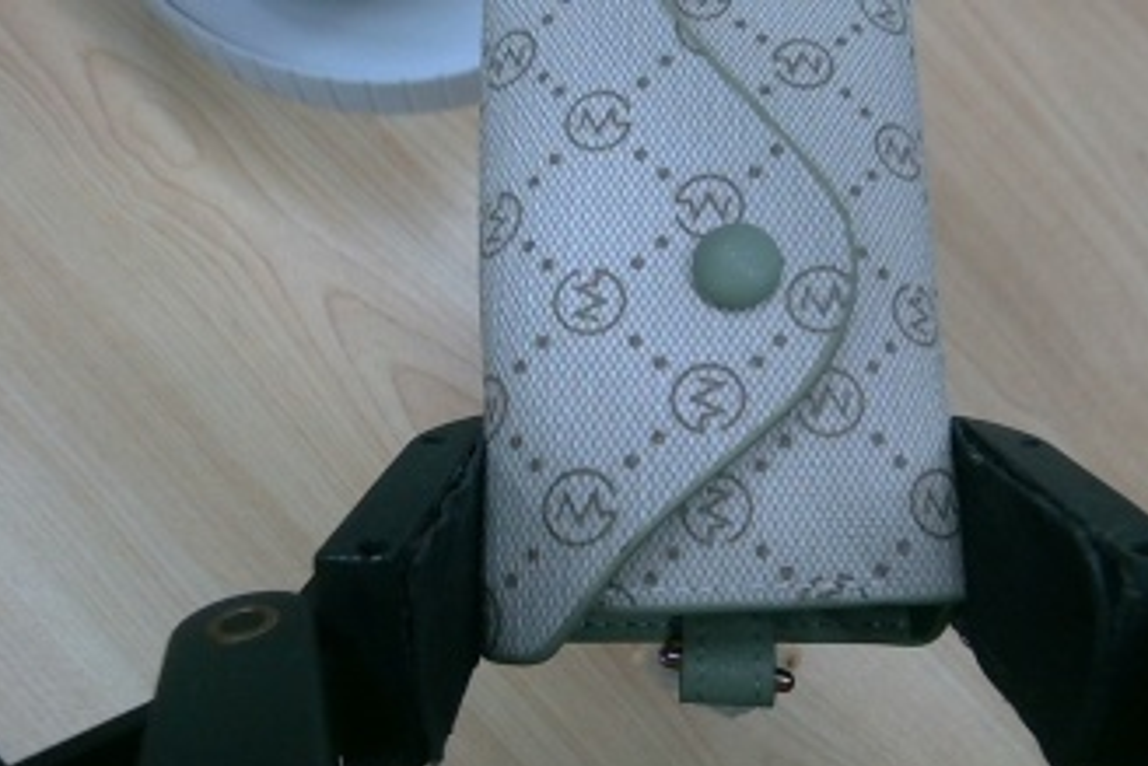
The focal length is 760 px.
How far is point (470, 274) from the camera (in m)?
0.22
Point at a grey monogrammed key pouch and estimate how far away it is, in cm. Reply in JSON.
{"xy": [722, 480], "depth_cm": 8.2}
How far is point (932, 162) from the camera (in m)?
0.24
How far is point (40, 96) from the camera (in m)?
0.21
